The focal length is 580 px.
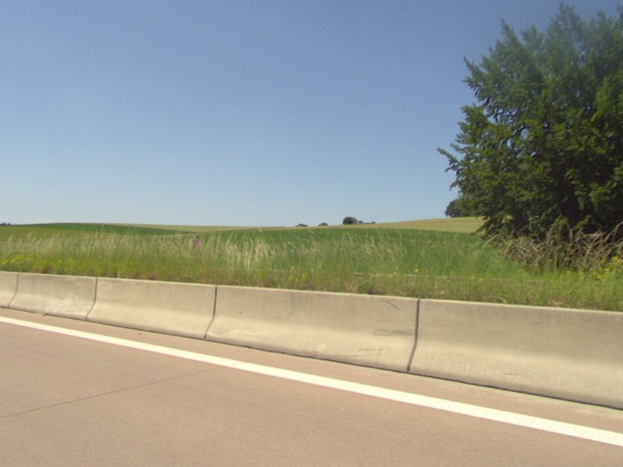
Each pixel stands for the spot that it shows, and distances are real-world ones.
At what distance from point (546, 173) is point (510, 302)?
31.0 meters

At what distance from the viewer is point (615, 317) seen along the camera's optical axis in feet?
18.0

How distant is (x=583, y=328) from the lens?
5.62 metres

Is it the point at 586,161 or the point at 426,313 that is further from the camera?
the point at 586,161

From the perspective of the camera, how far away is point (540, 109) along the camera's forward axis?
3471 cm

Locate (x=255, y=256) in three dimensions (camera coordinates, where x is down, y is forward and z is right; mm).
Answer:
(379, 9516, -926)

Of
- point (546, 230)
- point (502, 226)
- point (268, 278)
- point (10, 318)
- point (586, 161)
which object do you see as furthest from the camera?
point (502, 226)

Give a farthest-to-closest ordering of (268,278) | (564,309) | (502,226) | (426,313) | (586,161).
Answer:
(502,226) → (586,161) → (268,278) → (426,313) → (564,309)

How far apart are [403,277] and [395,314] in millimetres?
1173

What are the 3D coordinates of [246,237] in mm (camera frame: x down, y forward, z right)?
(70, 9385, -1068)

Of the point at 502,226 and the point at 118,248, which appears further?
the point at 502,226

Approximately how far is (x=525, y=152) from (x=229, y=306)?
3606 cm

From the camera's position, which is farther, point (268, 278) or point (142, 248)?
point (142, 248)

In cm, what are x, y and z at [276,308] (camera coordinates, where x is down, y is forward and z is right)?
(102, 805, -49)

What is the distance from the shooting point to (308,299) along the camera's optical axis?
7697mm

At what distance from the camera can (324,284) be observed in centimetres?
803

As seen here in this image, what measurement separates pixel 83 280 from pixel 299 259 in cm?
449

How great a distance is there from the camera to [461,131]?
147 ft

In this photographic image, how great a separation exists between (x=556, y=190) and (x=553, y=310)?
31.7 meters

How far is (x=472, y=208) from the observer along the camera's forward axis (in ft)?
125

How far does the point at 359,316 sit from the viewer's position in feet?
23.6

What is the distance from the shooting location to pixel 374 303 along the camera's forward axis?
7.08 m

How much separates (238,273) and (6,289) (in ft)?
24.3
